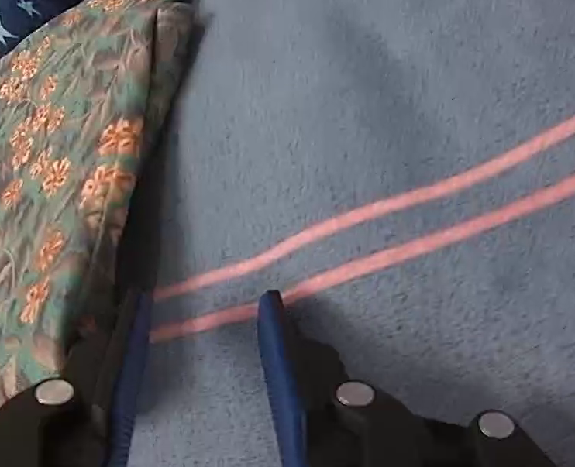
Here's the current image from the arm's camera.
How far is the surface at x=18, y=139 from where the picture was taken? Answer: 23.6 centimeters
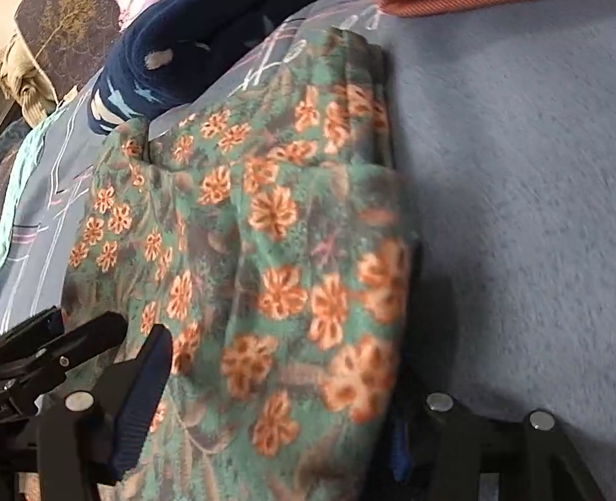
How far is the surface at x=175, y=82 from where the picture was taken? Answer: 24.5 centimeters
